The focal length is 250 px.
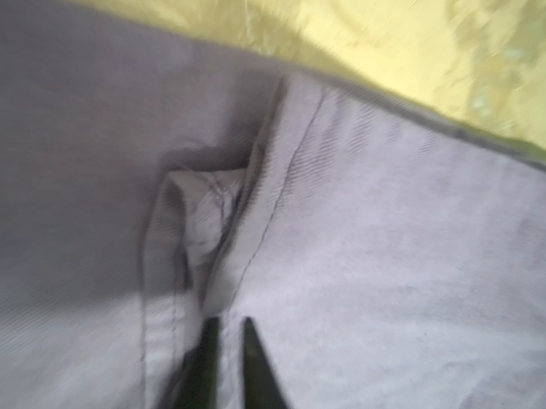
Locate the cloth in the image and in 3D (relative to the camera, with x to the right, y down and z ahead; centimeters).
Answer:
(388,246), at (5.8, 2.0, 14.2)

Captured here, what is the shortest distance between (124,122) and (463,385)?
275 mm

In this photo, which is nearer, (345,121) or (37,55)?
(37,55)

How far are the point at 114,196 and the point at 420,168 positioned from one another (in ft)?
0.48

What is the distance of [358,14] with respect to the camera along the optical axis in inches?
4.57

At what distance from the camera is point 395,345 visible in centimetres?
16.2

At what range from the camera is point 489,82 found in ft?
0.56

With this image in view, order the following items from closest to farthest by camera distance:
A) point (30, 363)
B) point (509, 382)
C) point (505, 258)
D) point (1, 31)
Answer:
point (1, 31)
point (30, 363)
point (505, 258)
point (509, 382)

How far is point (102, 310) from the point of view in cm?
9.1

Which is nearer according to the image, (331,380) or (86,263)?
(86,263)

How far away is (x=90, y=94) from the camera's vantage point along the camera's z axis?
75mm

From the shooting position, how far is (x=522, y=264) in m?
0.21

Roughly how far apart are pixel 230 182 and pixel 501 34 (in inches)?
7.33

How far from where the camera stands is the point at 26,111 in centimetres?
6.7

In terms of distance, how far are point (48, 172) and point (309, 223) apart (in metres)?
0.10

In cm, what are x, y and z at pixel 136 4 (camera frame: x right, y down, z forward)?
(-4.6, -6.3, 7.4)

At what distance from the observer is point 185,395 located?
0.208 feet

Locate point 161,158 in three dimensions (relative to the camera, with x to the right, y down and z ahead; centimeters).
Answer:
(-4.4, -1.7, 9.0)
